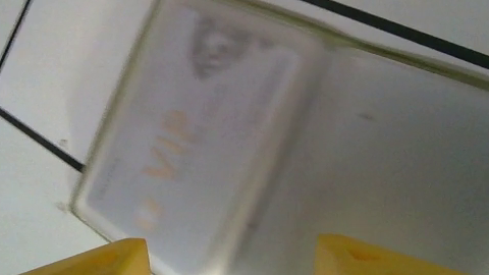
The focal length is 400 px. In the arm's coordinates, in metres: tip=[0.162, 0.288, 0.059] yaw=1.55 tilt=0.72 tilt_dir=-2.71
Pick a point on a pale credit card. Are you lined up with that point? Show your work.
Pale credit card: pixel (192, 148)
Spot straight below the gripper: (273, 236)
Gap right in the image ≈ -0.029 m
Gap up in the image ≈ 0.029 m
Image right, in the arm's axes = (cos(yaw), sin(yaw)) = (cos(1.55), sin(1.55)) = (0.021, 1.000)
Image up, in the arm's axes = (-sin(yaw), cos(yaw)) = (-1.000, 0.021)
Move = gap right × image right + gap up × image up = -0.029 × (0.021, 1.000) + 0.029 × (-1.000, 0.021) = (-0.030, -0.028) m
Goal = tip + move = (0.162, 0.288) + (-0.030, -0.028) = (0.132, 0.260) m
Distance to move = √((-0.030)² + (-0.028)²) = 0.041 m
Lined up (within 0.02 m)? 0.041 ≥ 0.02, so no
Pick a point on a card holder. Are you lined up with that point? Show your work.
Card holder: pixel (404, 157)
Spot straight below the gripper: (273, 236)
Gap right in the image ≈ 0.041 m
Gap up in the image ≈ 0.024 m
Image right, in the arm's axes = (cos(yaw), sin(yaw)) = (cos(1.55), sin(1.55)) = (0.021, 1.000)
Image up, in the arm's axes = (-sin(yaw), cos(yaw)) = (-1.000, 0.021)
Move = gap right × image right + gap up × image up = 0.041 × (0.021, 1.000) + 0.024 × (-1.000, 0.021) = (-0.023, 0.042) m
Goal = tip + move = (0.162, 0.288) + (-0.023, 0.042) = (0.139, 0.330) m
Distance to move = √((-0.023)² + 0.042²) = 0.048 m
Lined up (within 0.02 m)? 0.048 ≥ 0.02, so no
